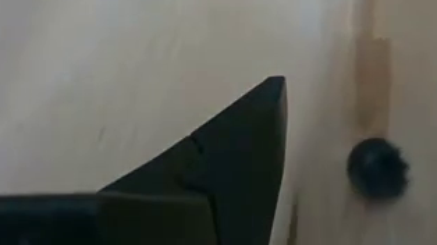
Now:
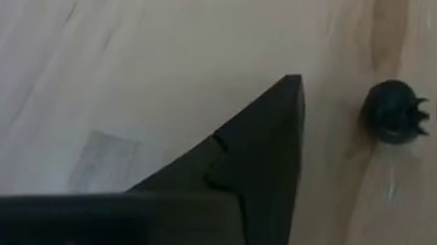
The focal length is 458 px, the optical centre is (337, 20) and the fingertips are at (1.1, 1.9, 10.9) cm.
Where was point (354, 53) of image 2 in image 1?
[339, 113]
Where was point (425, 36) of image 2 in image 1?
[410, 86]
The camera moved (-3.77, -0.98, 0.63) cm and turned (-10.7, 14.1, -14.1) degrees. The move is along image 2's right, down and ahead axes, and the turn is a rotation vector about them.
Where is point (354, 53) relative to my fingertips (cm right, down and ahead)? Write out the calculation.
Match in image 1: (339, 113)
Lens distortion: small
With the camera's turn undone = (339, 113) rotated by (10.7, -14.1, 14.1) degrees = (213, 12)
Shift in x = 213 - 354 = -141 px
Pixels from centre = 213 - 337 = -124 px
Depth = (focal length · move right - pixels from centre · move ahead) / shift = (458 · (-3.77) - (-124) · 0.63) / (-141) = (-1726.66 - (-78.12)) / (-141) = -1648.54 / (-141) = 11.7 cm
Right of the camera = (x - centre x) · depth / focal length = (354 - 337) · 11.7 / 458 = 0.4 cm
Down from the camera = (y - centre y) · depth / focal length = (53 - 20) · 11.7 / 458 = 0.8 cm
From the fingertips = (right, down, depth) - fingertips = (0.4, 0.8, 11.7) - (1.1, 1.9, 10.9) = (-0.7, -1.1, 0.8) cm
Would the fingertips close on that exact spot? maybe
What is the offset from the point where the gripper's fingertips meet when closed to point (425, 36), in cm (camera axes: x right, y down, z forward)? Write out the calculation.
Match in image 1: (410, 86)
Lens distortion: small
With the camera's turn undone = (410, 86) rotated by (10.7, -14.1, 14.1) degrees = (290, 2)
Shift in x = 290 - 425 = -135 px
Pixels from centre = 290 - 337 = -47 px
Depth = (focal length · move right - pixels from centre · move ahead) / shift = (458 · (-3.77) - (-47) · 0.63) / (-135) = (-1726.66 - (-29.61)) / (-135) = -1697.05 / (-135) = 12.6 cm
Right of the camera = (x - centre x) · depth / focal length = (425 - 337) · 12.6 / 458 = 2.4 cm
Down from the camera = (y - centre y) · depth / focal length = (36 - 20) · 12.6 / 458 = 0.4 cm
From the fingertips = (right, down, depth) - fingertips = (2.4, 0.4, 12.6) - (1.1, 1.9, 10.9) = (1.3, -1.5, 1.7) cm
Would the fingertips close on that exact spot? no
